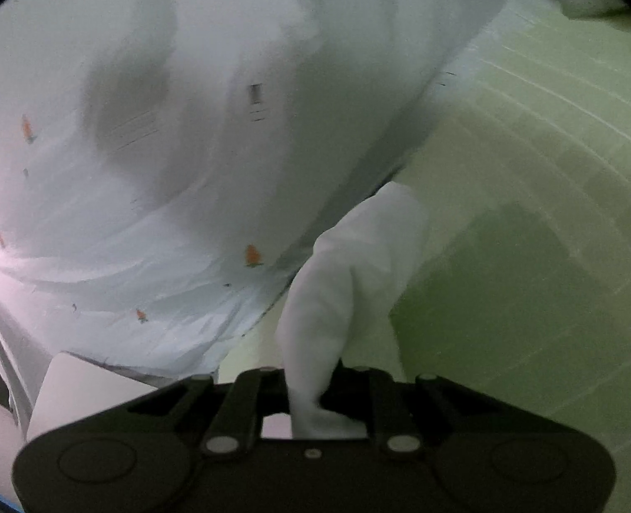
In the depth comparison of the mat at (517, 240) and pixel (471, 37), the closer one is the mat at (517, 240).
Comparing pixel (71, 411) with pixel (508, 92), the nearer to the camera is pixel (508, 92).
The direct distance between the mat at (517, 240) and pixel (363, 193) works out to 27.8 centimeters.
